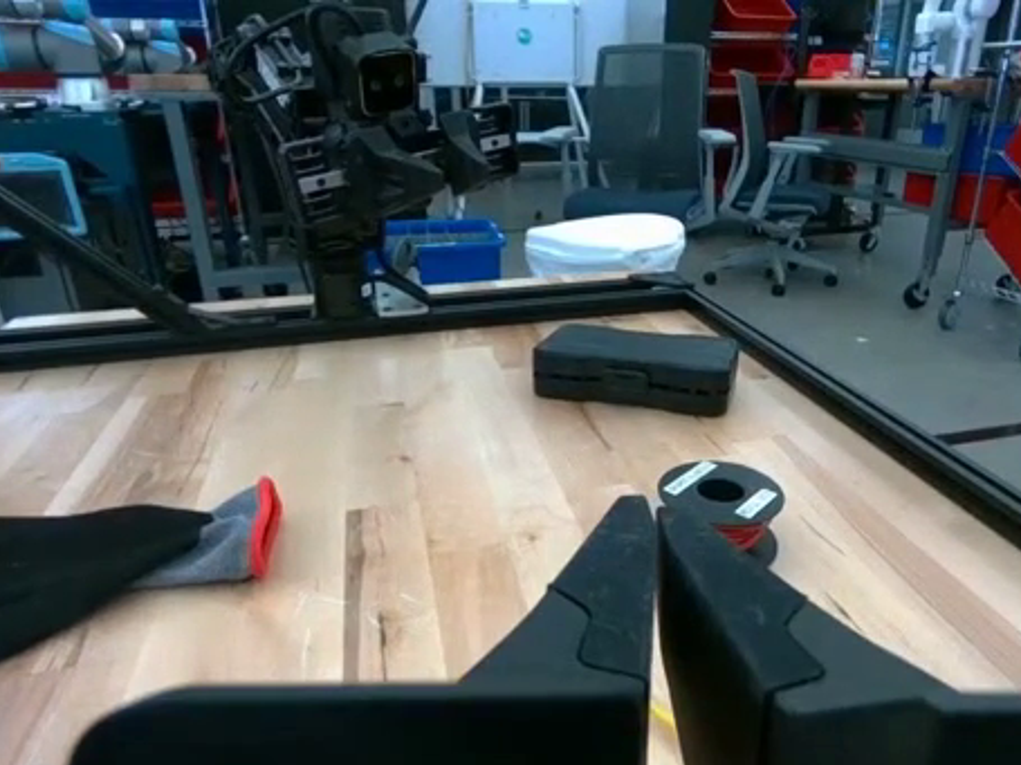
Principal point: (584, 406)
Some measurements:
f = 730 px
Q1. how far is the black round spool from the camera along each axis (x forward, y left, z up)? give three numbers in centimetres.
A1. [39.8, -7.8, -4.8]

